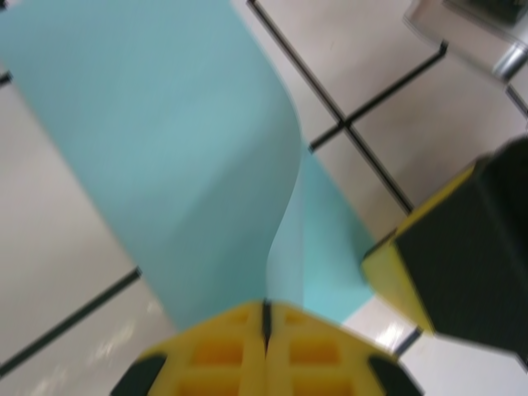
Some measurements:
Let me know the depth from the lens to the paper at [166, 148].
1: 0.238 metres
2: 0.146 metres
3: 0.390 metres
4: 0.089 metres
2

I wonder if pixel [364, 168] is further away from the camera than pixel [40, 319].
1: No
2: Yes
2

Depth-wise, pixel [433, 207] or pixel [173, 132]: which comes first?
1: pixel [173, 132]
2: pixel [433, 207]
2

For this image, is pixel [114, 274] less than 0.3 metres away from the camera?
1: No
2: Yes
2

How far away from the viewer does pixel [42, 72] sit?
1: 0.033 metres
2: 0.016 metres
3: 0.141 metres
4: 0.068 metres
3

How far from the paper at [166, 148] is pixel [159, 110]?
0.019 metres

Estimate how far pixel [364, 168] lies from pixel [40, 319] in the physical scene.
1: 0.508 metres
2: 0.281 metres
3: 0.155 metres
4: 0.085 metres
3

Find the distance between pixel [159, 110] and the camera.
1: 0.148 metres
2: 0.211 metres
1

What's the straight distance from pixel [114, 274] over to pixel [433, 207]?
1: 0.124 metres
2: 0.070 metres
1

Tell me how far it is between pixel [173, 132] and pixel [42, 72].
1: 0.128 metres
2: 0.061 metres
2

